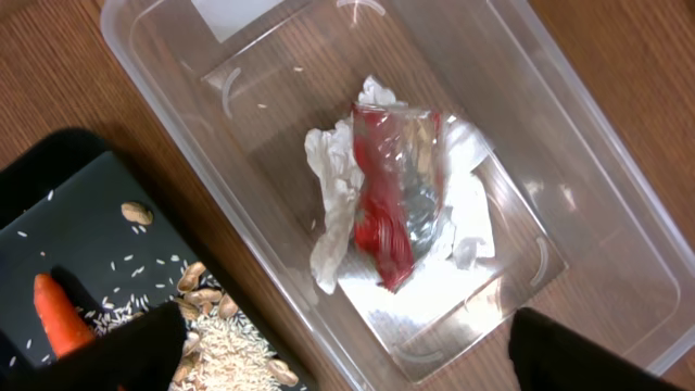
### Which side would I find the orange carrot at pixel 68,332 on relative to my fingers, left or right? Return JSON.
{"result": "left"}

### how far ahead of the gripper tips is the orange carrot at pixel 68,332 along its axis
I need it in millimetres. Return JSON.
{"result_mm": 109}

